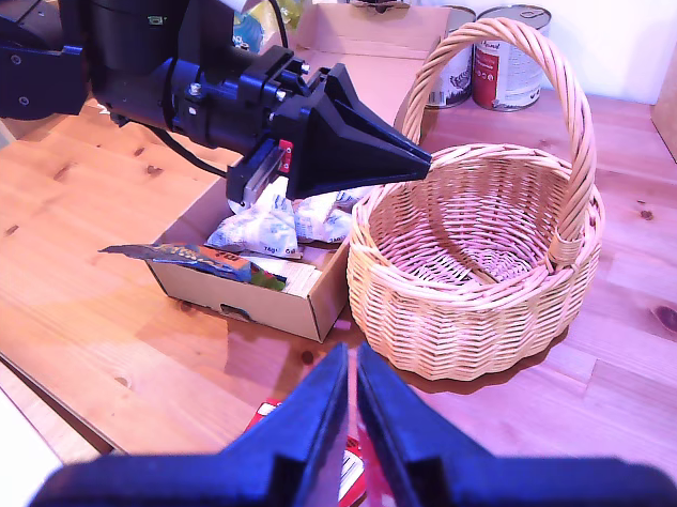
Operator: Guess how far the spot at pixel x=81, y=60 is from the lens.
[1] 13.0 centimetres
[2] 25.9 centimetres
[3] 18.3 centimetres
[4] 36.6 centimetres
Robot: 2
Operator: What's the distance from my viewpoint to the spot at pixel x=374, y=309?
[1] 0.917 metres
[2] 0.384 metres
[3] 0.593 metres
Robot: 2
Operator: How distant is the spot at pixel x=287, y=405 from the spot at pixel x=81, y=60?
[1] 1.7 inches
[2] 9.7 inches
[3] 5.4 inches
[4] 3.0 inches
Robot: 2
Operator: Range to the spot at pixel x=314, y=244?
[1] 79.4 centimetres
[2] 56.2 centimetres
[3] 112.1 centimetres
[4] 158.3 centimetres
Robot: 2
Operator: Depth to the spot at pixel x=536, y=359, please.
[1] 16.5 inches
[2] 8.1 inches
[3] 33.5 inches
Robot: 1
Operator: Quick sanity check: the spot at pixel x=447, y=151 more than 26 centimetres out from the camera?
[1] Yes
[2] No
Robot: 1
